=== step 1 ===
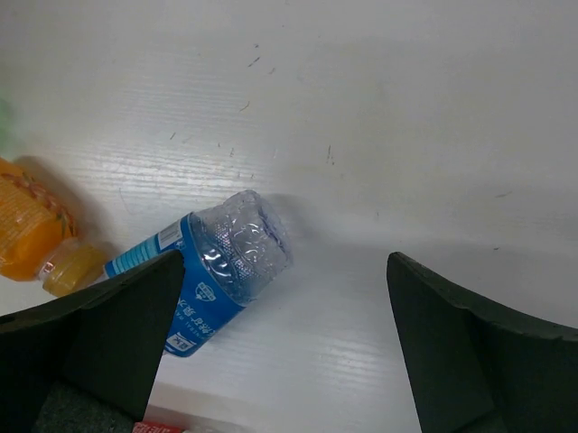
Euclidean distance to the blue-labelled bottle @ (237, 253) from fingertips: 5.9 cm
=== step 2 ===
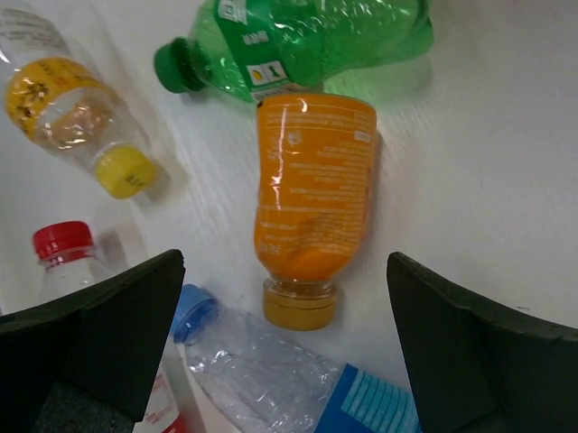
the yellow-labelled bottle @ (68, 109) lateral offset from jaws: left: 13.2 cm
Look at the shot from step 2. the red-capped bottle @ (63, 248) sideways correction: left: 13.8 cm
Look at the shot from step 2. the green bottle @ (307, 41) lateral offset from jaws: right: 1.0 cm
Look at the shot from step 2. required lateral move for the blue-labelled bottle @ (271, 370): left
